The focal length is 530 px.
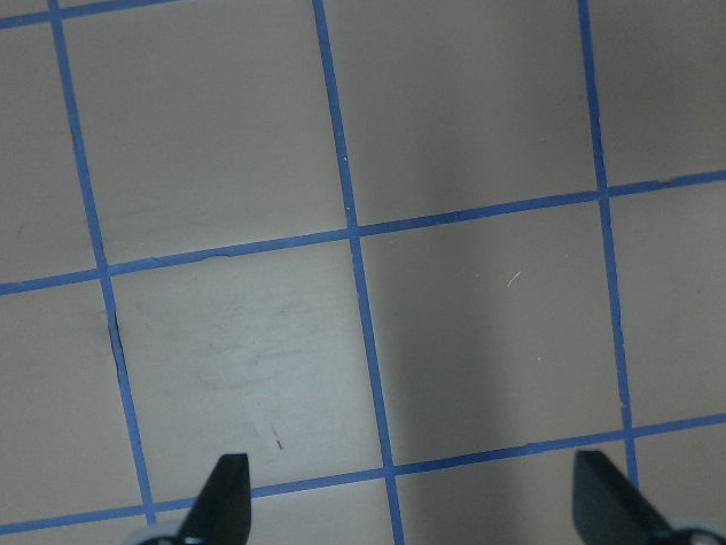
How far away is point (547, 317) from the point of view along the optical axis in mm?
511

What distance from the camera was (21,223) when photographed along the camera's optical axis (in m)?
0.50

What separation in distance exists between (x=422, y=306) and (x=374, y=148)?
157 mm

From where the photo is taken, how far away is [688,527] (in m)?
0.53

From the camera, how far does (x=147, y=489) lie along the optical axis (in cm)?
52.3

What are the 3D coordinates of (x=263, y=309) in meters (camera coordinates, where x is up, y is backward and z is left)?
(-0.035, -0.509, 0.095)

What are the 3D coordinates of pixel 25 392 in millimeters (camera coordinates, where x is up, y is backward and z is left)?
(-116, -514, 325)

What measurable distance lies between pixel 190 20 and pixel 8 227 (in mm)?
258

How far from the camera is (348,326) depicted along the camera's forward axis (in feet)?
1.68

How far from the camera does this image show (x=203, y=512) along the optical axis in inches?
4.53

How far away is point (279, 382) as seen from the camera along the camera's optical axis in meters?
0.52

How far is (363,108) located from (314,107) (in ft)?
0.15

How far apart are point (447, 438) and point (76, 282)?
38.7 centimetres

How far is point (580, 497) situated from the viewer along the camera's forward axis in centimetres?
14.0

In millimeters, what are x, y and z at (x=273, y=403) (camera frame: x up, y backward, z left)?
(-127, -517, 87)

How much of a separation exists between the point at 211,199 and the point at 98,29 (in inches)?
7.24

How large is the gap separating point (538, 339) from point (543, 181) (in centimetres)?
15.1

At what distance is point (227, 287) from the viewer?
1.663ft
